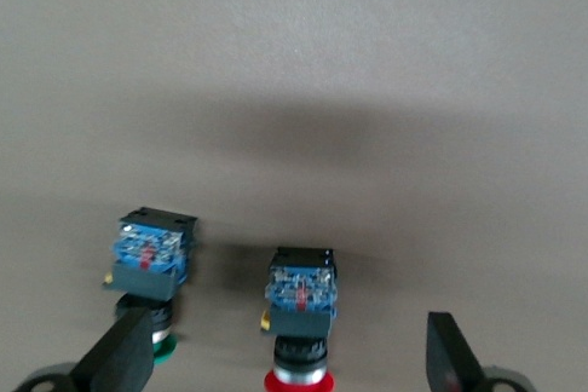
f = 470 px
In a pixel editor, which arrow, right or left, would you hold to drag a marker placed on the red button at (299, 328) over to the green button at (151, 278)?
Left.
If a tape measure were stretched from the green button at (151, 278) to the red button at (299, 328), which way would it unroll in the image, left or right?
Right.
